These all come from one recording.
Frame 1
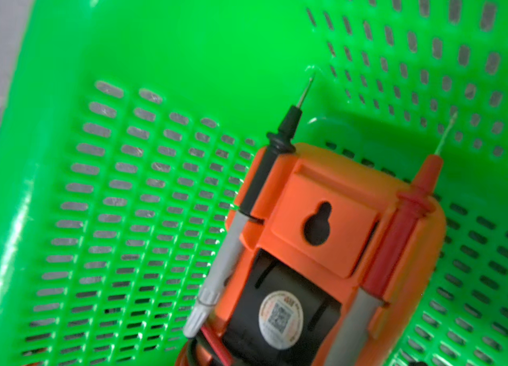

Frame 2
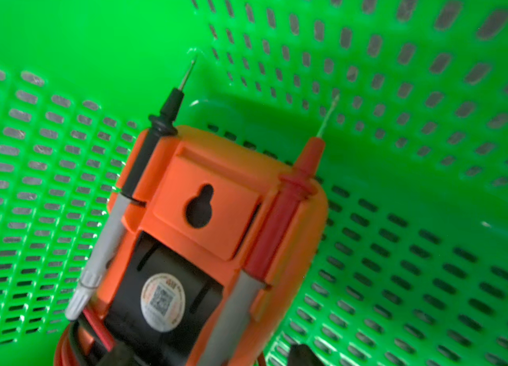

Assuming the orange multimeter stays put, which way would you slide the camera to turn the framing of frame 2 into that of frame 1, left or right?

left

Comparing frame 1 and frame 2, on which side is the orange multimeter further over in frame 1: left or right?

right

